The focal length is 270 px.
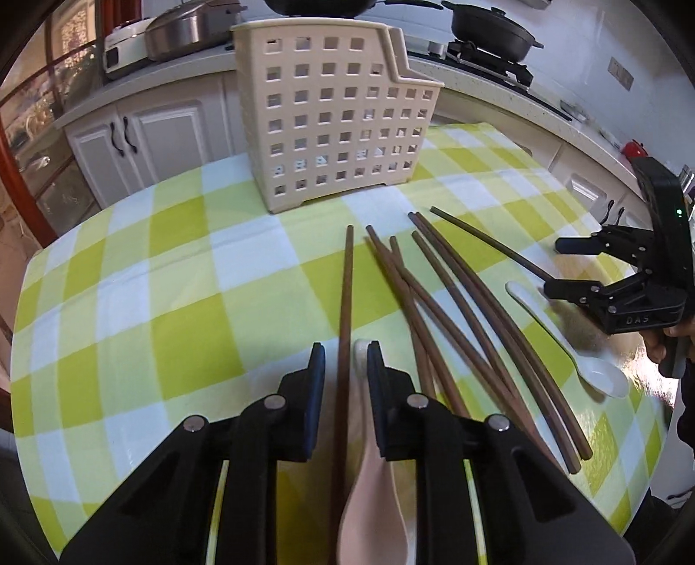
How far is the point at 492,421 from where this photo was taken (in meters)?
0.06

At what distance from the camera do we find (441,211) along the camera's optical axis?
0.22 meters

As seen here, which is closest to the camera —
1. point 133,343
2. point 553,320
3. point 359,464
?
point 359,464

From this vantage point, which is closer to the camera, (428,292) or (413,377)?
(413,377)

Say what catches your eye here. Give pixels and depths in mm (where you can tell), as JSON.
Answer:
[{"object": "cream perforated basket", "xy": [329, 117], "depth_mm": 152}, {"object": "kitchen counter", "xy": [143, 73]}, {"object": "white spoon", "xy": [369, 499], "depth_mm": 96}, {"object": "checked tablecloth", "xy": [173, 283], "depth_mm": 160}, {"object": "black pan", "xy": [491, 26]}, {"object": "rice cooker", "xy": [187, 26]}]

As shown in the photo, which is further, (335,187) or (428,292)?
(335,187)

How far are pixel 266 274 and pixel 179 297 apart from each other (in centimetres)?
6.4

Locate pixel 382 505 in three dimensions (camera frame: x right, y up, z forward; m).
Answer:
(0.017, -0.104, 0.095)

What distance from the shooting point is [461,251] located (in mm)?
199

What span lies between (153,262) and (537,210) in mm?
399

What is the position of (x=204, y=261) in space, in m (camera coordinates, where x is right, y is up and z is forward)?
(-0.102, 0.018, 0.172)

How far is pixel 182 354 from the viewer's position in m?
0.14

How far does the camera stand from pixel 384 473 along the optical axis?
0.346 ft

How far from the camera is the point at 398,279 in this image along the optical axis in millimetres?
173

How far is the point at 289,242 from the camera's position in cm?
18.8

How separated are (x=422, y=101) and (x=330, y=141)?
0.08 meters

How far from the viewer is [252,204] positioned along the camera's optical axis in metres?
0.21

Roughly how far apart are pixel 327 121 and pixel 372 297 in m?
0.12
